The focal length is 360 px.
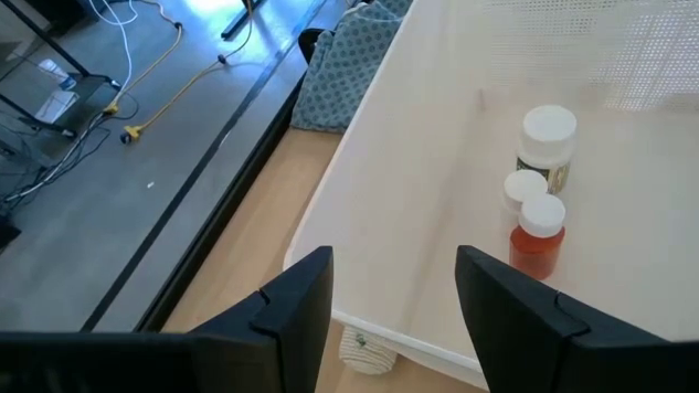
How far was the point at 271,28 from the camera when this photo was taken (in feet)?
9.143

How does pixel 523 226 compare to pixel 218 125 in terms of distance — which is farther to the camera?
pixel 218 125

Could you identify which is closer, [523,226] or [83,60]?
[523,226]

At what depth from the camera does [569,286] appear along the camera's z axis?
12.68 inches

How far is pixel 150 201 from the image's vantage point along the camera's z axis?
203.3 cm

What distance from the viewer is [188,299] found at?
1.472 feet

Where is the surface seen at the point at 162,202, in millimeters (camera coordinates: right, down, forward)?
(-1044, 34, 1997)

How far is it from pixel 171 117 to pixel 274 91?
2.533ft

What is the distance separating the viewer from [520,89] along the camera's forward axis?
0.432 meters

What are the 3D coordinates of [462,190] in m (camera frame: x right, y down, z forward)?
(0.130, -0.007, 0.411)

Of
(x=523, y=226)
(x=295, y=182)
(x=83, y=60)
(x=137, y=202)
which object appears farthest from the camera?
(x=83, y=60)

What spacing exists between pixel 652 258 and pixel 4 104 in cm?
384.0

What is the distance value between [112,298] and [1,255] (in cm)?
108.3

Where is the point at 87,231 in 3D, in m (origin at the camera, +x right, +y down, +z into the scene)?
(-1.516, 0.202, 2.061)

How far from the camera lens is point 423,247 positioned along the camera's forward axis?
0.370 metres

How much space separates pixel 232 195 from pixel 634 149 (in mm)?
492

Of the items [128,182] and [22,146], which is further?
[22,146]

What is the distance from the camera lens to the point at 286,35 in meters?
2.661

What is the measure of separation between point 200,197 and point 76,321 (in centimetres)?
81.6

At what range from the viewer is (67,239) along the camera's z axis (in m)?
2.075

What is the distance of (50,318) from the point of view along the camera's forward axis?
1.767 meters

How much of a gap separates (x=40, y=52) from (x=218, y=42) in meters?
1.909

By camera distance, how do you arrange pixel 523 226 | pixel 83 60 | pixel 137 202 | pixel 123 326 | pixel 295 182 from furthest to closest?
1. pixel 83 60
2. pixel 137 202
3. pixel 123 326
4. pixel 295 182
5. pixel 523 226
